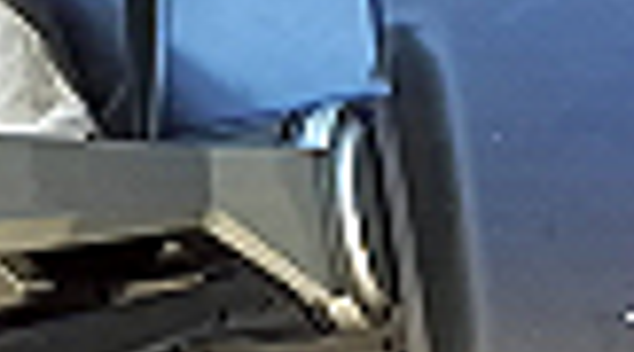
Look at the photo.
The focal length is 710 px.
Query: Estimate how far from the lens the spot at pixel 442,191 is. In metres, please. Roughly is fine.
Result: Looks like 0.41 metres.
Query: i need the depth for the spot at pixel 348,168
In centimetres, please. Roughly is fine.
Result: 39 centimetres, roughly.
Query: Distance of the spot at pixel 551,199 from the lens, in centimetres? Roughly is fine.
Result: Its depth is about 39 centimetres.
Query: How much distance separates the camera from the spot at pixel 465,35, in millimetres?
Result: Its depth is about 414 millimetres.
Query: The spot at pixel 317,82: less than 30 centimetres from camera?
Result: no
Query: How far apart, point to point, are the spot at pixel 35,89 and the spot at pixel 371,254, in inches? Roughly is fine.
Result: My estimate is 8 inches.
